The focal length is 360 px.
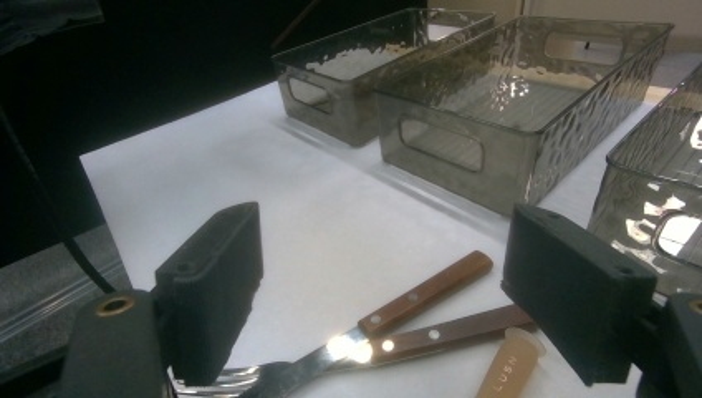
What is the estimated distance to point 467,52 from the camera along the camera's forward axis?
0.40 metres

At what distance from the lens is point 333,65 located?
1.667 feet

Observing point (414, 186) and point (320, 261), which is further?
point (414, 186)

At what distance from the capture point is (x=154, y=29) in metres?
1.11

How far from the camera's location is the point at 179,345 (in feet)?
0.22

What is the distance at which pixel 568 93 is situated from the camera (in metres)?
0.42

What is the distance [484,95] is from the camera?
0.45 metres

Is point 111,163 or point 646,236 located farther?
point 111,163

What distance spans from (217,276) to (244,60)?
1366 mm

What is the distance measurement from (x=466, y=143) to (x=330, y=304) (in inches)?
6.45

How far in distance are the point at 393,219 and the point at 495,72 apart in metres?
0.28

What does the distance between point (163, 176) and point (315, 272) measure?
0.818 ft

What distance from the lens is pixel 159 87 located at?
120.1cm

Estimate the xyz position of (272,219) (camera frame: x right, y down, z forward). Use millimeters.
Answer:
(-70, 18, 321)

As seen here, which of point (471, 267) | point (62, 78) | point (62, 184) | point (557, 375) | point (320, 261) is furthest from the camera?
point (62, 184)

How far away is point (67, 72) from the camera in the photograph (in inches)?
42.03

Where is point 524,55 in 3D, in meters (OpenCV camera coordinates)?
(0.221, -0.183, 0.457)
